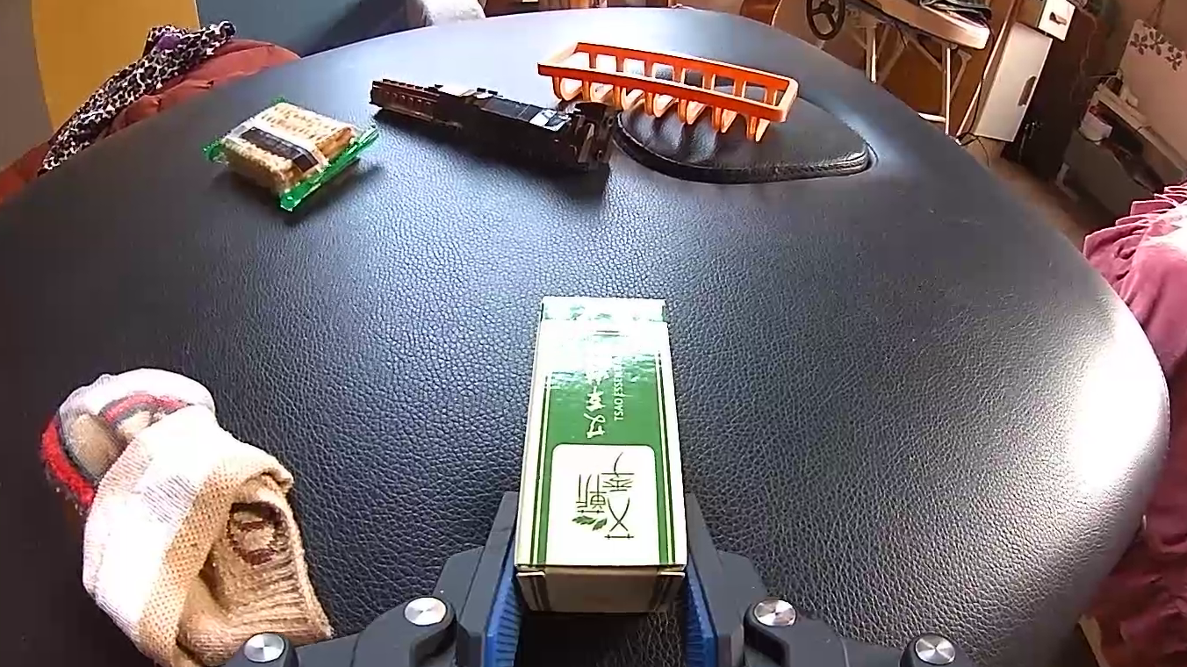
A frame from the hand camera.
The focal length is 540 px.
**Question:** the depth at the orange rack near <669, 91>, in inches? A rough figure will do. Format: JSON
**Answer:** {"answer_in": 10}

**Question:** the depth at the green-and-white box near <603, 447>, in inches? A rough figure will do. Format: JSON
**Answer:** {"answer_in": 4}

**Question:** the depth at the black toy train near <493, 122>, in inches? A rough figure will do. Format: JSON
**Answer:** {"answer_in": 9}

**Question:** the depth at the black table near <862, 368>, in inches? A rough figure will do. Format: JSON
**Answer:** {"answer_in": 7}

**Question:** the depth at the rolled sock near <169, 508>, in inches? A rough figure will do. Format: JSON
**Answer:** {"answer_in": 4}

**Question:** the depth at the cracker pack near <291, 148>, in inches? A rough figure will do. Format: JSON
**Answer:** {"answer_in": 9}

